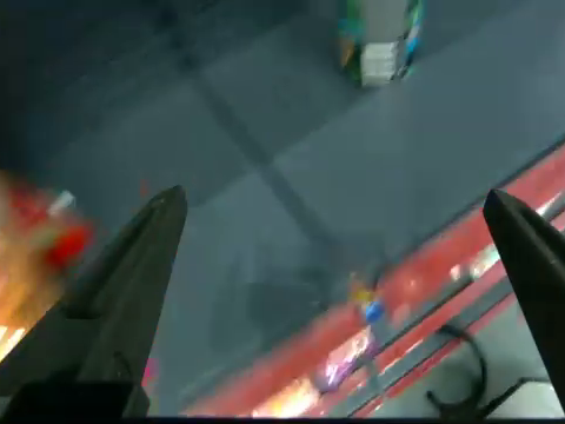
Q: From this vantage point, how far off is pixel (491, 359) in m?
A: I'd say 1.001 m.
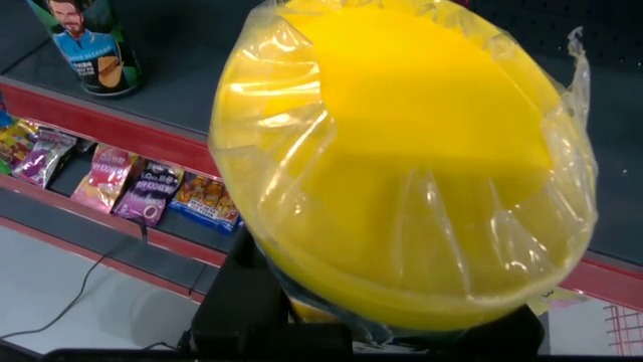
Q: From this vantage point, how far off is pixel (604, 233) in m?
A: I'd say 0.298 m.
